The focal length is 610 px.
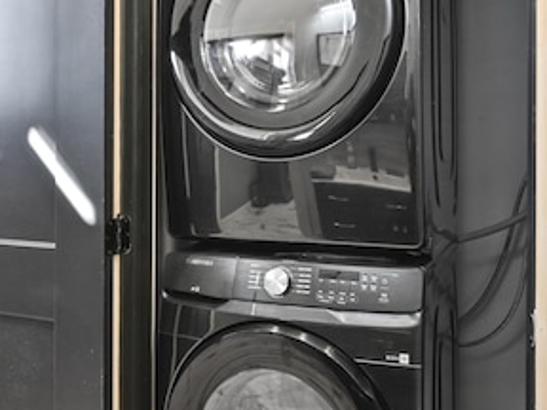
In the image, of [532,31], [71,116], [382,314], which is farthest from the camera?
[71,116]

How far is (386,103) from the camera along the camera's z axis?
4.14ft

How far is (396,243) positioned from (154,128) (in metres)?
0.72

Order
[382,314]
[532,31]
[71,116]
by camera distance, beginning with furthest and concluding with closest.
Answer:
[71,116] → [382,314] → [532,31]

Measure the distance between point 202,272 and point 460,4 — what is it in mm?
1091

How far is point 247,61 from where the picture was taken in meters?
1.40

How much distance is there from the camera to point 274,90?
4.50 feet

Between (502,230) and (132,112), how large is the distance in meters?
1.09

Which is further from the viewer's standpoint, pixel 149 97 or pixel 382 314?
pixel 149 97

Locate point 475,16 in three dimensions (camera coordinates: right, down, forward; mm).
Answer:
(602, -561, 1753)

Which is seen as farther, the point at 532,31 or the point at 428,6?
the point at 428,6

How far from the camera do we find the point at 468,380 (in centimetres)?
182

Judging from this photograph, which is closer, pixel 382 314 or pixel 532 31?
pixel 532 31

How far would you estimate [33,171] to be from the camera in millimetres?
1560

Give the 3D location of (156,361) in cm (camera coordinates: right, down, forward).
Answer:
(-29, 39, 156)

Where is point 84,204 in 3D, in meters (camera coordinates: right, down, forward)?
(-0.45, 0.00, 1.48)

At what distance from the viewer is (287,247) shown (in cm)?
147

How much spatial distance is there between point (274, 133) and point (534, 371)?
703 millimetres

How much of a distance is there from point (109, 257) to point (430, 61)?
0.87m

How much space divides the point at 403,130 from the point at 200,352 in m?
0.68

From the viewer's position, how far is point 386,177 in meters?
1.28

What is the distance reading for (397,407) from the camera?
4.06ft

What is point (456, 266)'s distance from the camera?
5.62ft
